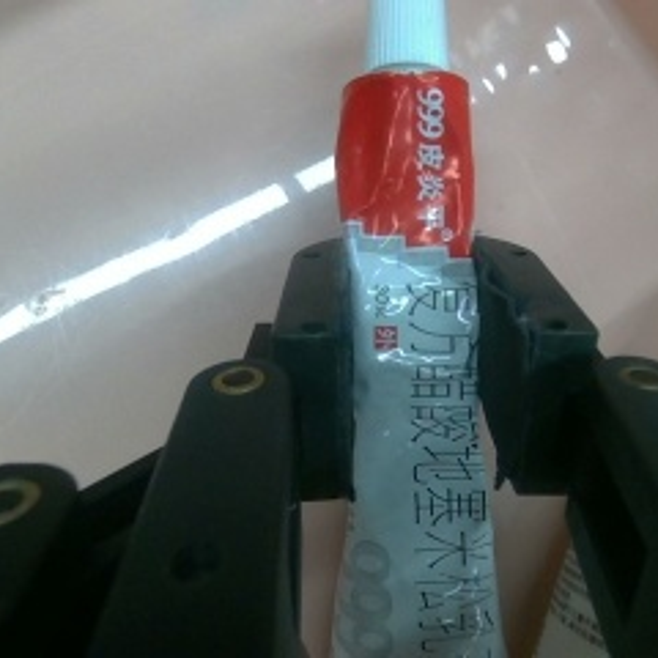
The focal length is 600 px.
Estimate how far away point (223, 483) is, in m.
0.060
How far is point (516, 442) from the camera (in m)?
0.083
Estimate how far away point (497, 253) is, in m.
0.095
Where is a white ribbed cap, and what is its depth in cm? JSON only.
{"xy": [396, 50], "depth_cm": 9.1}
